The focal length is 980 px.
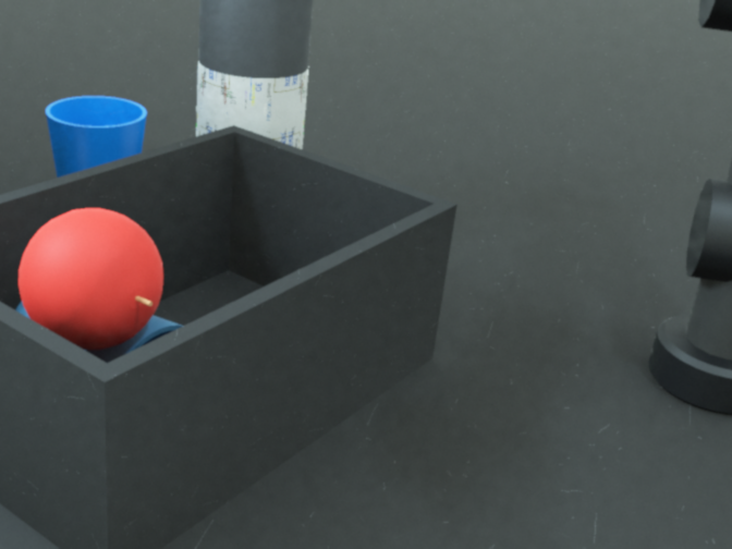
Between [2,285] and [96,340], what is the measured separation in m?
0.132

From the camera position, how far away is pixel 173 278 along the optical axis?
2.415 ft

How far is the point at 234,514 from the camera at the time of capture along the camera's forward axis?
53.7cm

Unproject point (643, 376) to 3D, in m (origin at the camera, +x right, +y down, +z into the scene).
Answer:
(0.199, 0.073, 0.715)

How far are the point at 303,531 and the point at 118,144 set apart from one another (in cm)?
38.7

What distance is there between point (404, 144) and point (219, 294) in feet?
1.403

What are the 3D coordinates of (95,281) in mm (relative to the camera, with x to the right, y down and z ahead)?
(-136, 4, 490)

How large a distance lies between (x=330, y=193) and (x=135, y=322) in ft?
0.736

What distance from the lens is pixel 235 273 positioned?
30.88 inches

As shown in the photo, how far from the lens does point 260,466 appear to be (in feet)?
1.844

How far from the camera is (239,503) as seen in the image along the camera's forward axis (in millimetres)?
546

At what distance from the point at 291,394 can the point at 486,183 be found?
0.523 meters

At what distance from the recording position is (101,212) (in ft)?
1.686

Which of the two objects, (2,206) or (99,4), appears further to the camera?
(99,4)

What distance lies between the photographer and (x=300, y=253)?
73.6cm

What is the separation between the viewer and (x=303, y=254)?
0.734m

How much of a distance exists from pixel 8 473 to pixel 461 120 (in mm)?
824

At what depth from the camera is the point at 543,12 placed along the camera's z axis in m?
1.860

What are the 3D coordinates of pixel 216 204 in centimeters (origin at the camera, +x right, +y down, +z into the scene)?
(-11.4, -5.4, 74.7)
